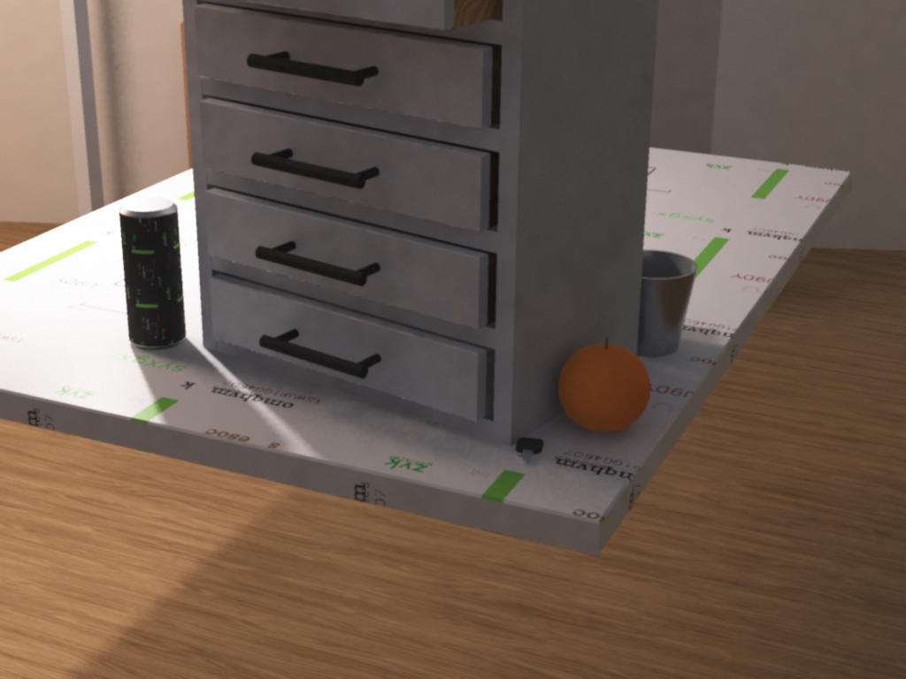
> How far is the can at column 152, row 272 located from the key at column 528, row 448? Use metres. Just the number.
0.39
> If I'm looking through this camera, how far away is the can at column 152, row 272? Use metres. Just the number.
1.32
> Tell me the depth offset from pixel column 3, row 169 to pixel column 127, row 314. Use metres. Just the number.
-2.38
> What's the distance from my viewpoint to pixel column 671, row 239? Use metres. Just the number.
1.67
